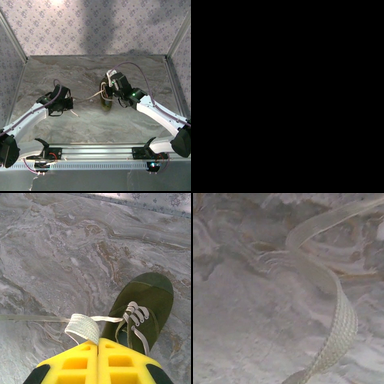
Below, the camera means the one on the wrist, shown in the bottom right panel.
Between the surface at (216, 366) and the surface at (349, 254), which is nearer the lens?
The nearer to the camera, of the surface at (349, 254) and the surface at (216, 366), is the surface at (216, 366).
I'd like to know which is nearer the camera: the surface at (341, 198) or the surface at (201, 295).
The surface at (341, 198) and the surface at (201, 295) differ in depth, and the closer of them is the surface at (201, 295).
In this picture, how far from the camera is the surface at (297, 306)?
In this image, the depth of the surface at (297, 306) is roughly 207 mm.
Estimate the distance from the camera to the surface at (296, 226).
From the lens, the surface at (296, 226) is about 209 mm away.
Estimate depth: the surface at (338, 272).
In camera coordinates, the surface at (338, 272) has a depth of 219 mm.
